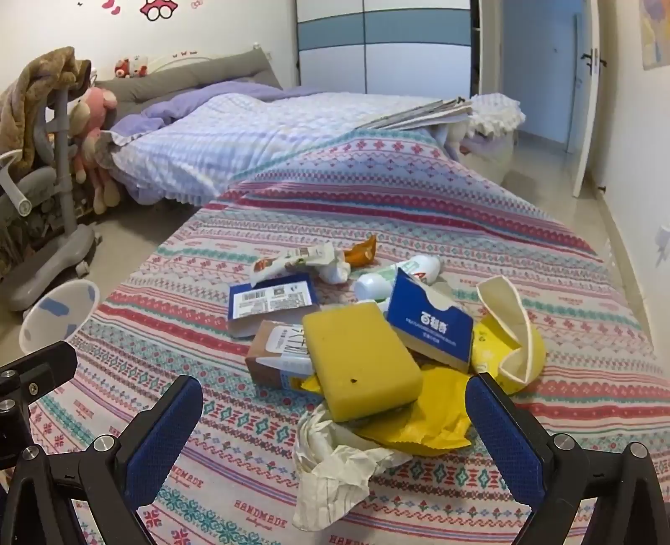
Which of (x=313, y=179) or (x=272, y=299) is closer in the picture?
(x=272, y=299)

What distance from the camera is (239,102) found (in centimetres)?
112.1

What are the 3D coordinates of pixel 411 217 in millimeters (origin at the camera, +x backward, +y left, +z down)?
(-473, -127, -103)

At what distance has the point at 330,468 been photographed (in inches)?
5.27

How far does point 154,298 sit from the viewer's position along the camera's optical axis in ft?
1.202

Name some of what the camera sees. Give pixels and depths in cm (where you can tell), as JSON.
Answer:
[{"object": "white bottle", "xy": [390, 276]}, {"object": "yellow wrapper", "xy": [430, 422]}, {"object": "yellow sponge", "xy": [360, 360], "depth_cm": 17.1}, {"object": "patterned tablecloth", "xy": [419, 210], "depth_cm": 46.8}, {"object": "brown carton", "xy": [271, 356], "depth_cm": 21.7}, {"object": "crushed cream cup", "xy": [511, 331], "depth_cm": 23.2}]

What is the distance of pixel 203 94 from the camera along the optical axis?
119.3 cm

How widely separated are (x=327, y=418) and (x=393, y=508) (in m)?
0.101

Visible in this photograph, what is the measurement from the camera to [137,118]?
41.50 inches

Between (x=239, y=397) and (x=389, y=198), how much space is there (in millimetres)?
380

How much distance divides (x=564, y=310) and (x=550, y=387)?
15.1 cm

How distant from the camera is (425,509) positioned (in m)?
0.167

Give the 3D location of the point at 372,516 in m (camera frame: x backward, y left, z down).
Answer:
(-0.167, -0.028, 0.176)

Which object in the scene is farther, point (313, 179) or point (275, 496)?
point (313, 179)

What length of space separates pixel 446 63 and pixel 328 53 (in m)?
1.126

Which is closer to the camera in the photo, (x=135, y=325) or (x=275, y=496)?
(x=275, y=496)

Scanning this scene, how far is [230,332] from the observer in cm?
30.2

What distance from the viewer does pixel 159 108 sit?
3.607 ft
